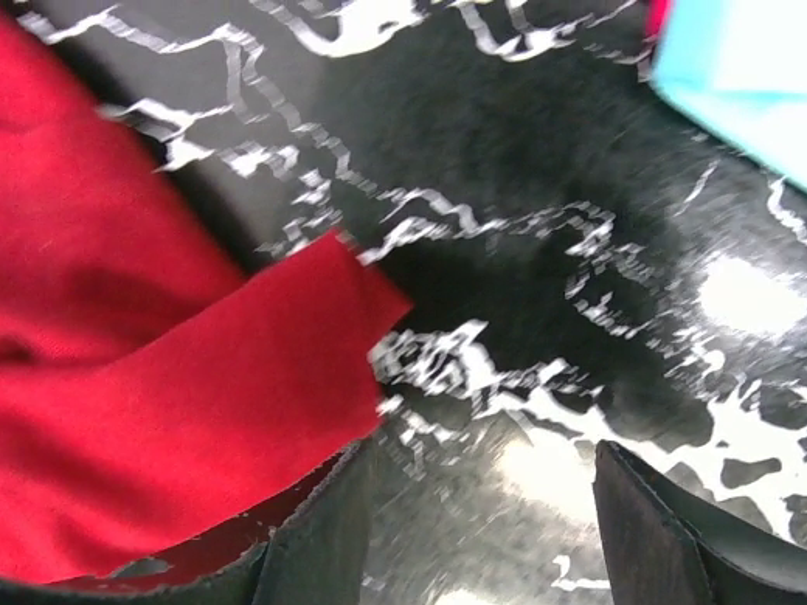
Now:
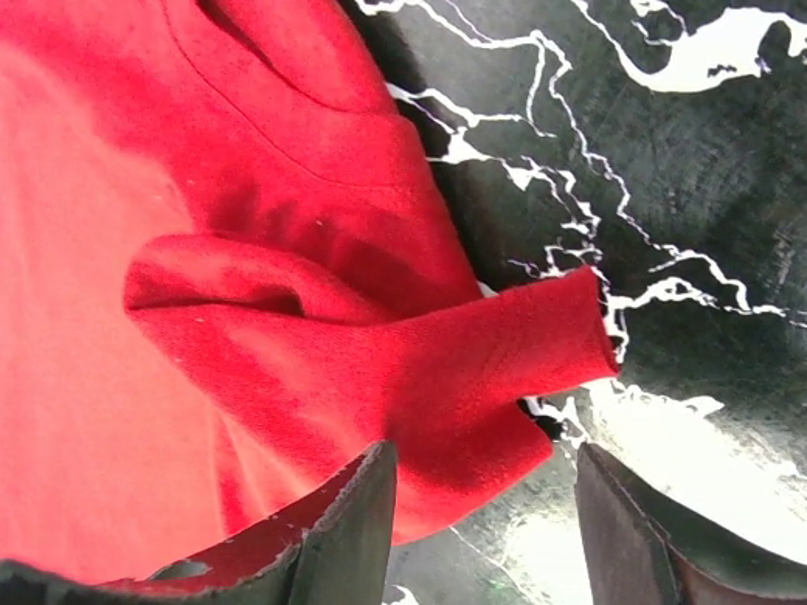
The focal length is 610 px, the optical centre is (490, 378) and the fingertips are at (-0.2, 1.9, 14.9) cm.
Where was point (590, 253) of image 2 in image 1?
[327, 219]
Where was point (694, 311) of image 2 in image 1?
[430, 247]
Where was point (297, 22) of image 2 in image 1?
out of view
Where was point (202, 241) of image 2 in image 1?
out of view
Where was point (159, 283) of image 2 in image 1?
out of view
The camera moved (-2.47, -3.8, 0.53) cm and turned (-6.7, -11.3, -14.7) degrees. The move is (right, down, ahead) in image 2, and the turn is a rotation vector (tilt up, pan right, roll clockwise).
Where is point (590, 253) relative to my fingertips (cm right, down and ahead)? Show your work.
Same point in image 1: (327, 219)
Lens distortion: small
Without the rotation = (327, 219) rotated by (6.7, 11.3, 14.7) degrees = (501, 124)
Shift in y = 124 - 253 = -129 px
Pixels from centre = 124 - 378 = -254 px
Depth = (focal length × move down - pixels from centre × move ahead) / shift = (610 × (-3.8) - (-254) × 0.53) / (-129) = (-2318 - (-134.62)) / (-129) = -2183.38 / (-129) = 16.9 cm
Right of the camera = (x - centre x) × depth / focal length = (590 - 490) × 16.9 / 610 = 2.8 cm
Down from the camera = (y - centre y) × depth / focal length = (253 - 378) × 16.9 / 610 = -3.5 cm
From the fingertips = (right, down, depth) - fingertips = (2.8, -3.5, 16.9) - (-0.2, 1.9, 14.9) = (3.0, -5.4, 2.0) cm
Between the fingers? no
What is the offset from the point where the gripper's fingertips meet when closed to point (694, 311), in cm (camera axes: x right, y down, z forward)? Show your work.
Same point in image 1: (430, 247)
Lens distortion: small
Without the rotation = (430, 247) rotated by (6.7, 11.3, 14.7) degrees = (596, 174)
Shift in y = 174 - 311 = -137 px
Pixels from centre = 174 - 378 = -204 px
Depth = (focal length × move down - pixels from centre × move ahead) / shift = (610 × (-3.8) - (-204) × 0.53) / (-137) = (-2318 - (-108.12)) / (-137) = -2209.88 / (-137) = 16.1 cm
Right of the camera = (x - centre x) × depth / focal length = (694 - 490) × 16.1 / 610 = 5.4 cm
Down from the camera = (y - centre y) × depth / focal length = (311 - 378) × 16.1 / 610 = -1.8 cm
From the fingertips = (right, down, depth) - fingertips = (5.4, -1.8, 16.1) - (-0.2, 1.9, 14.9) = (5.6, -3.7, 1.2) cm
Between the fingers? no
